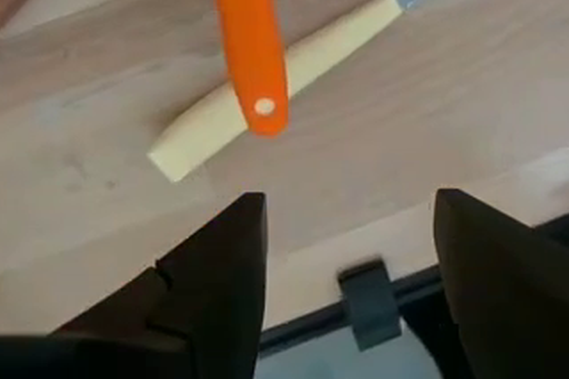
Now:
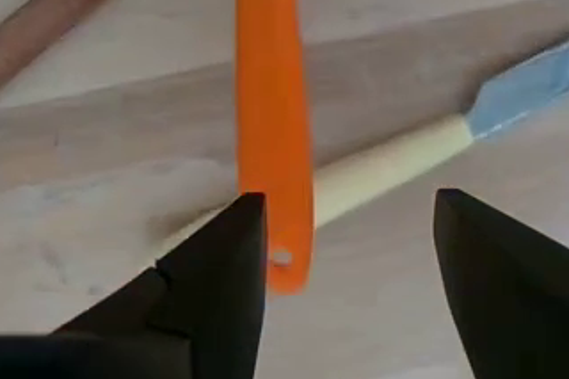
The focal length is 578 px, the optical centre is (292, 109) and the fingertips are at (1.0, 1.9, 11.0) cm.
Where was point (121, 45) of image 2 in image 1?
out of view
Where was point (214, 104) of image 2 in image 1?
[193, 6]
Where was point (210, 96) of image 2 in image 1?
[190, 0]
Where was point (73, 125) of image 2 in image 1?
[79, 38]
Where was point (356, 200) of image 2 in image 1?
[319, 71]
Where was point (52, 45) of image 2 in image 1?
out of view
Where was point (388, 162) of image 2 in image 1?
[339, 38]
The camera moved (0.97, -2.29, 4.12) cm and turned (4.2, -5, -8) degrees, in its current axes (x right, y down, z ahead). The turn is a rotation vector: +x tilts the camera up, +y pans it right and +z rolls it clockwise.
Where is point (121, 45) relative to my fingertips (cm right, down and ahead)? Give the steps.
Same point in image 1: out of view, so can't triangulate
Depth by eye ≈ 15.4 cm
Right of the camera = (x - centre x) × depth / focal length = (121 - 292) × 15.4 / 578 = -4.6 cm
Down from the camera = (y - centre y) × depth / focal length = (45 - 109) × 15.4 / 578 = -1.7 cm
Offset = (right, down, depth) - fingertips = (-4.6, -1.7, 15.4) - (1.0, 1.9, 11.0) = (-5.6, -3.6, 4.4) cm
Is that point where the fingertips would close? no
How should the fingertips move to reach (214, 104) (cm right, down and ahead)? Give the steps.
Same point in image 1: (193, 6)
Lens distortion: small
Without the rotation = (193, 6) rotated by (-4.2, 5, 8) degrees = (257, 41)
Shift in y = 41 - 104 = -63 px
Pixels from centre = 41 - 109 = -68 px
Depth = (focal length × move down - pixels from centre × move ahead) / shift = (578 × (-2.29) - (-68) × 4.12) / (-63) = (-1323.62 - (-280.16)) / (-63) = -1043.46 / (-63) = 16.6 cm
Right of the camera = (x - centre x) × depth / focal length = (214 - 292) × 16.6 / 578 = -2.2 cm
Down from the camera = (y - centre y) × depth / focal length = (104 - 109) × 16.6 / 578 = -0.1 cm
Offset = (right, down, depth) - fingertips = (-2.2, -0.1, 16.6) - (1.0, 1.9, 11.0) = (-3.2, -2.0, 5.6) cm
Is that point where the fingertips would close? no
